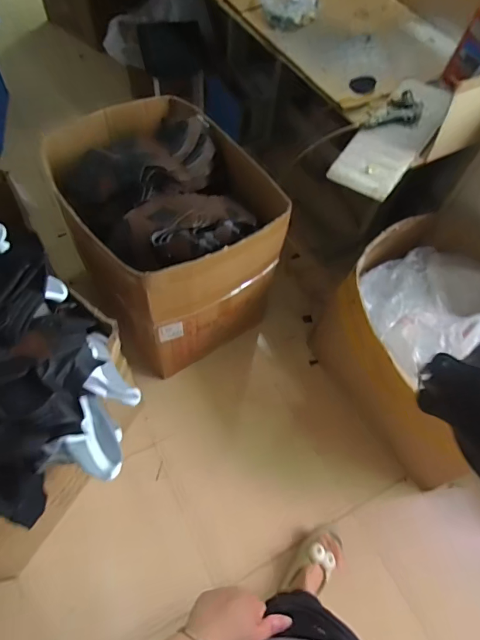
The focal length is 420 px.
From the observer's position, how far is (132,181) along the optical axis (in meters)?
1.22

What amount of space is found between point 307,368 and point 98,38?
216.8 cm

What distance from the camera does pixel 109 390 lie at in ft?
2.96

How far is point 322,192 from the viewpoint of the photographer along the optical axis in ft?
6.57

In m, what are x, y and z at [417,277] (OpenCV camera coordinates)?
(0.551, -0.134, 1.295)

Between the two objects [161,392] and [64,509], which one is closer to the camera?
[64,509]

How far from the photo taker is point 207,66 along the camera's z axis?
174.3 centimetres

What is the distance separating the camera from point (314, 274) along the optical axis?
5.711 feet

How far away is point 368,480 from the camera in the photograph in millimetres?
1423

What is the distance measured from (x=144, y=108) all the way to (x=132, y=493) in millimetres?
1249

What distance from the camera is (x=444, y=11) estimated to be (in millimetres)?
1583

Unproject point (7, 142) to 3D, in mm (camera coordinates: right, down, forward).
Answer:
(-1122, -859, 2013)

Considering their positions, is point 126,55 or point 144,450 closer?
point 144,450

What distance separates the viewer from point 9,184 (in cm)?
131.1

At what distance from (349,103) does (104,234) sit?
0.84 metres

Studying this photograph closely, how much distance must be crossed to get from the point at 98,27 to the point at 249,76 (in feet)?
3.23

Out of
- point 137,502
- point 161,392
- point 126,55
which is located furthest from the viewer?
point 126,55

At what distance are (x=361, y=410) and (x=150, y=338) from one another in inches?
31.07

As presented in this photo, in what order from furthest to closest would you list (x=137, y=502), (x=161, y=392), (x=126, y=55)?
1. (x=126, y=55)
2. (x=161, y=392)
3. (x=137, y=502)

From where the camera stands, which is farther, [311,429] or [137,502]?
[311,429]

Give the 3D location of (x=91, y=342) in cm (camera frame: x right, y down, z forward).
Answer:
(-31.5, 4.8, 88.4)

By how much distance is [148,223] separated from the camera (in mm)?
1142

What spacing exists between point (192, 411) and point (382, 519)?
729 mm
